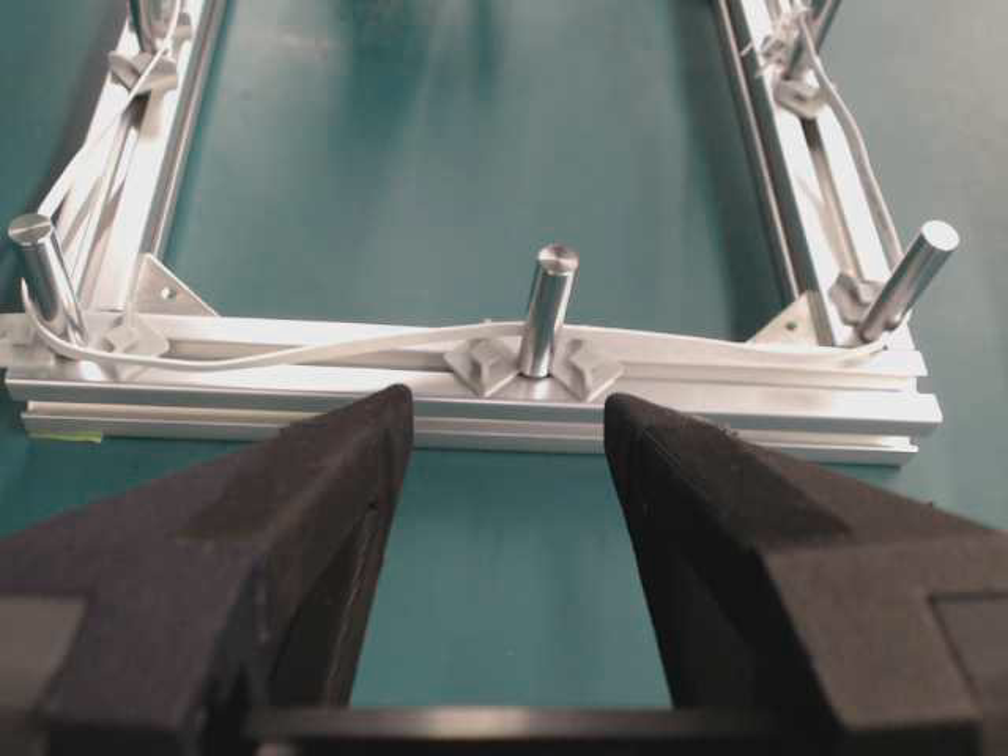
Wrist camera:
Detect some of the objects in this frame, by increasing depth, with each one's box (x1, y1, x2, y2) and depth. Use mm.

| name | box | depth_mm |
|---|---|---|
| silver metal peg | [518, 244, 580, 378] | 294 |
| silver metal peg | [8, 214, 87, 345] | 294 |
| silver metal peg | [857, 220, 959, 342] | 318 |
| aluminum frame | [6, 0, 942, 465] | 362 |
| white cable | [795, 11, 902, 265] | 426 |

